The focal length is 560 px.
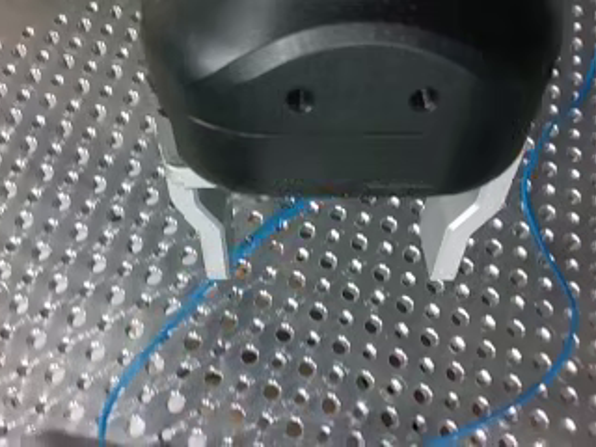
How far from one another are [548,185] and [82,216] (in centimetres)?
25.5

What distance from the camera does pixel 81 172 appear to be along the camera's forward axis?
300mm

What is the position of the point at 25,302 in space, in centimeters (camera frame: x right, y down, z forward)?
(-13.1, 3.8, 26.9)

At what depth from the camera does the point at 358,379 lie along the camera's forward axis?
0.893 ft

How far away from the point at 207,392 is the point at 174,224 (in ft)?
0.29

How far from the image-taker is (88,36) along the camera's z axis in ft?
1.10

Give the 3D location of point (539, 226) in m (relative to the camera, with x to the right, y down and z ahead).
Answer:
(0.132, 0.002, 0.313)

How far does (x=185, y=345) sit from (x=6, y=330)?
8.3cm

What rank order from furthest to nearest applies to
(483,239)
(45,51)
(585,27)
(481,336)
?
(585,27) → (45,51) → (483,239) → (481,336)

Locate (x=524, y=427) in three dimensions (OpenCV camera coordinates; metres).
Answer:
(0.107, 0.097, 0.269)

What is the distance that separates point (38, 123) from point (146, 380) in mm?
154

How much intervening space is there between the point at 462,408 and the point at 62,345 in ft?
0.63

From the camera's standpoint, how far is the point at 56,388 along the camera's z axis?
25.5 cm

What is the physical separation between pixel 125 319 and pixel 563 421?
216mm

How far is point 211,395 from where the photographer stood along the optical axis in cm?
26.0

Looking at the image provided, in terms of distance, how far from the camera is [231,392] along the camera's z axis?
0.26 metres

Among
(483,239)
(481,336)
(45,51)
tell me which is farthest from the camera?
(45,51)

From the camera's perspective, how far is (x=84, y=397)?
0.26 meters

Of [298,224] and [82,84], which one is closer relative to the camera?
[298,224]

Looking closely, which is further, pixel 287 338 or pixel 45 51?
pixel 45 51

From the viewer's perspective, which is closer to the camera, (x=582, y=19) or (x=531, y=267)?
(x=531, y=267)

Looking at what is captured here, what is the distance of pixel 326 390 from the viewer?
266mm

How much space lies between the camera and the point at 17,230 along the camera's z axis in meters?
0.28
